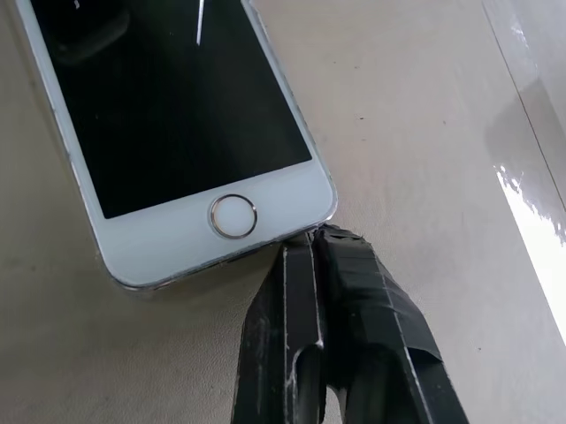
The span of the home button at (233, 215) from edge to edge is 0.012 m.
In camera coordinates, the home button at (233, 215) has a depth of 0.087 m.
